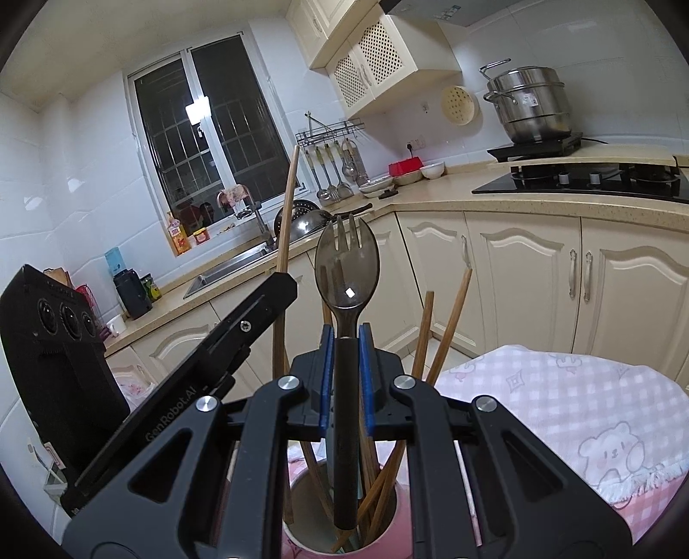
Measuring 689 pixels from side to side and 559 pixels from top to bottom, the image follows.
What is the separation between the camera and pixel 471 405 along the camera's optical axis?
0.064 metres

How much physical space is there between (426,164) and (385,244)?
2.548 feet

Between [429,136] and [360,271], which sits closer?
[360,271]

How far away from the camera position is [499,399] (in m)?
0.231

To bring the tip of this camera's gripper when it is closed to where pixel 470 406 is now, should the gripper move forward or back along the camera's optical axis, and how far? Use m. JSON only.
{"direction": "back", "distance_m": 0.064}

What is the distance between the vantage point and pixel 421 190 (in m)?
1.197

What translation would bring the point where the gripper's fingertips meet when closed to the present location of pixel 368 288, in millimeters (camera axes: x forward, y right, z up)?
(0, 9, 25)

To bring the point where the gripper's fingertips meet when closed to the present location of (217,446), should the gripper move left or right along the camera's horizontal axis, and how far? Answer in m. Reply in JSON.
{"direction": "left", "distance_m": 0.036}

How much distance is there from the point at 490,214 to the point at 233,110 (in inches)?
60.53

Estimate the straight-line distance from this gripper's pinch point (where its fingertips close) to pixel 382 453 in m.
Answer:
0.198

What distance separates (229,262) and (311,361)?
4.399 feet

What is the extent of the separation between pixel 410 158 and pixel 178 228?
145.2 centimetres

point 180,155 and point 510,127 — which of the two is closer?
point 510,127

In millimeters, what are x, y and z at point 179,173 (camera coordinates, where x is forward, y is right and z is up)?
(1303, -1009, 548)

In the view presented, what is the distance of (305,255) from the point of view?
101.6cm

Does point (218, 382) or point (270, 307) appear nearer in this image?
point (218, 382)

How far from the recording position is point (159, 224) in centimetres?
122.1

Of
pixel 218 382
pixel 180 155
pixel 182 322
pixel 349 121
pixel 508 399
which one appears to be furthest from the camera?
pixel 349 121

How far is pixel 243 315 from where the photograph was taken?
109 millimetres

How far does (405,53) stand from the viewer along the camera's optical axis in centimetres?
86.1

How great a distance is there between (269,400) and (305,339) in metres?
1.053

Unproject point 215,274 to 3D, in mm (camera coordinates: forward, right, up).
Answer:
(1195, -646, -48)

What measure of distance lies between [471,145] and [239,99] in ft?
4.627

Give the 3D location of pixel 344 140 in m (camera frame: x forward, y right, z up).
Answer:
(1.562, -0.018, 0.791)

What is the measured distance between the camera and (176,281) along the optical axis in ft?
4.237

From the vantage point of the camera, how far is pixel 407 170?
153.1 centimetres

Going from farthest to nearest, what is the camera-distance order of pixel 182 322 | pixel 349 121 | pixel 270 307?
pixel 349 121 > pixel 182 322 > pixel 270 307
